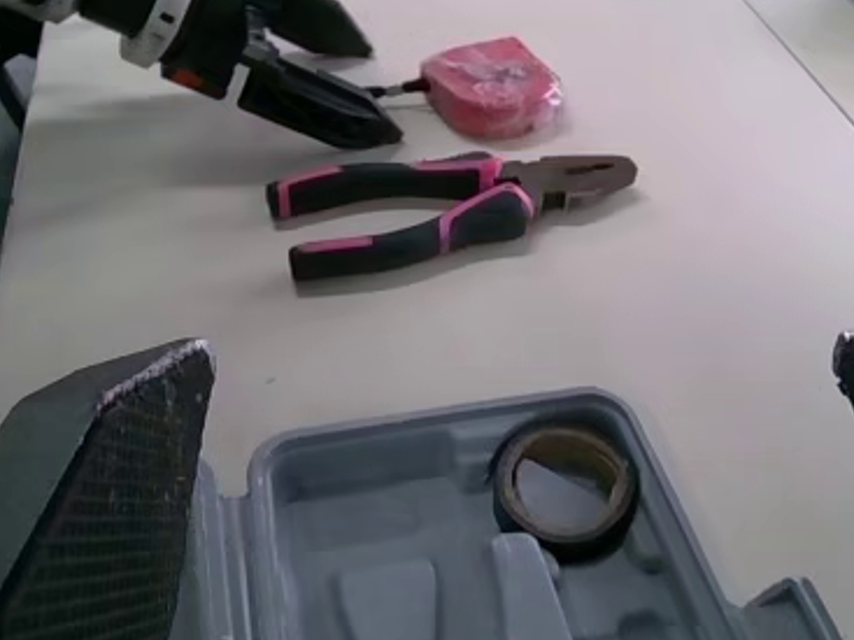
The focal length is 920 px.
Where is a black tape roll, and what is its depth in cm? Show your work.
Location: (548, 443)
Opposite edges: (497, 454), (629, 522)
Size in pixels = √((629 − 497)² + (522 − 454)²) = 148 px
Physical size ≈ 4.4 cm
Distance from the camera = focal length × physical size / size in pixels = 920 × 4.4 / 148 = 27.4 cm
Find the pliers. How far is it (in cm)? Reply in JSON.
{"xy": [501, 196], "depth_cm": 36.2}
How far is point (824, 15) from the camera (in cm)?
53.2
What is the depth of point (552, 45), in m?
0.48
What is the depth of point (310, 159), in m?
0.40
